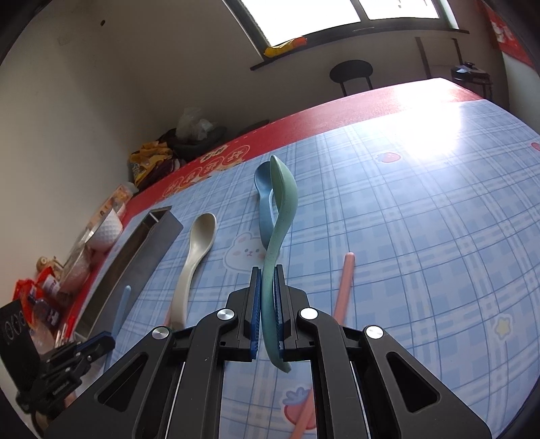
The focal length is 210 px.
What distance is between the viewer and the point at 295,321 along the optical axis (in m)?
0.077

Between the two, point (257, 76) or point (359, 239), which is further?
point (257, 76)

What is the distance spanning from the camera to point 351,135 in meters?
0.275

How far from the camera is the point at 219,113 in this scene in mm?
1162

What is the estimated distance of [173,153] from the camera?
39.87 inches

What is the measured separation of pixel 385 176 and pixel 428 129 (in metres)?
0.131

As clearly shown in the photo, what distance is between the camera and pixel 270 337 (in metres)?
0.092

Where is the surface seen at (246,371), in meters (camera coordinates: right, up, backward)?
(-0.014, -0.103, -0.120)

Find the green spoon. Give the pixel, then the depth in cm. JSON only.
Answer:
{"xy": [282, 216], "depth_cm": 12.5}

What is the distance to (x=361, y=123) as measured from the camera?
0.288 metres

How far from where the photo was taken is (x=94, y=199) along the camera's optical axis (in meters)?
0.767

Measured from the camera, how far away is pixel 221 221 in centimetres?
27.4

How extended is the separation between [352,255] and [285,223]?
64 millimetres

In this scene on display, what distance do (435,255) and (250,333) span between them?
13.2cm

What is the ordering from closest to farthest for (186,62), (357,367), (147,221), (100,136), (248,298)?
(357,367), (248,298), (147,221), (100,136), (186,62)

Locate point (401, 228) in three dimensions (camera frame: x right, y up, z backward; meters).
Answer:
(0.106, -0.003, -0.140)

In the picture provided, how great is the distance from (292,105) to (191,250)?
44.78 inches

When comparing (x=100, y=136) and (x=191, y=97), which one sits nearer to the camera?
(x=100, y=136)
